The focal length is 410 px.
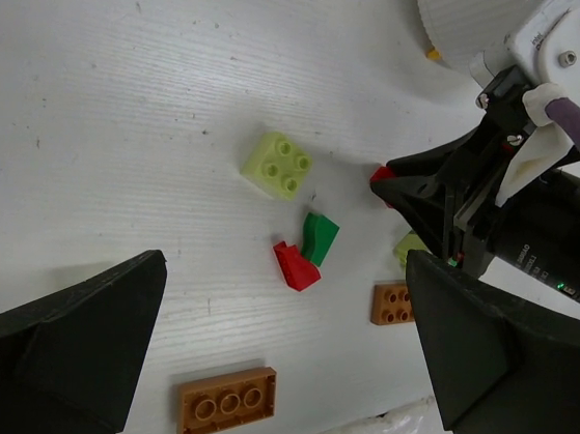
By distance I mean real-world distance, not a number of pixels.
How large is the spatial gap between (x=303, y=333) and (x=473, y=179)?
0.166 metres

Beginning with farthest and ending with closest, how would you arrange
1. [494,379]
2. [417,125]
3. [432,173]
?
[417,125], [432,173], [494,379]

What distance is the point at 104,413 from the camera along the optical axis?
0.107 meters

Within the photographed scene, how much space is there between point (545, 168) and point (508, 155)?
1.24 inches

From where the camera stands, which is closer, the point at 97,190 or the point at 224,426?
the point at 97,190

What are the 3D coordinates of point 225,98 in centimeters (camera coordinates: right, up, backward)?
(-3.9, 7.1, -24.6)

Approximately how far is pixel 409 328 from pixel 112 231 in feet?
0.846

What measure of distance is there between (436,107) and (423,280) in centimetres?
25.5

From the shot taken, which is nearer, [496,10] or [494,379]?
[494,379]

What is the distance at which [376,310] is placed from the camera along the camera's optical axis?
12.76 inches

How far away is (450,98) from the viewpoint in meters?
0.351

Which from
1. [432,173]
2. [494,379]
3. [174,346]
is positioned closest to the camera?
[494,379]

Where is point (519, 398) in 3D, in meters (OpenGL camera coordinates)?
(0.042, -0.034, -0.073)

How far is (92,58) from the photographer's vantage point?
207mm

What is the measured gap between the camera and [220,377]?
0.260m

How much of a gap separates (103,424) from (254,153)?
17.7cm

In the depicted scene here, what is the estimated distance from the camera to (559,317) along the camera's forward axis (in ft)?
0.272

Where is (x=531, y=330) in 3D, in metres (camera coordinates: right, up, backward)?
(0.044, -0.021, -0.073)

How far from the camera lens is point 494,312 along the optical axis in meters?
0.085

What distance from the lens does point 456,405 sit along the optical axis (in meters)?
0.104

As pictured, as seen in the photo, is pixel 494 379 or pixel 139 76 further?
pixel 139 76

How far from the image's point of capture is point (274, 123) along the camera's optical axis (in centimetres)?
26.4

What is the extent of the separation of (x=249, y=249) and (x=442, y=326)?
0.550ft
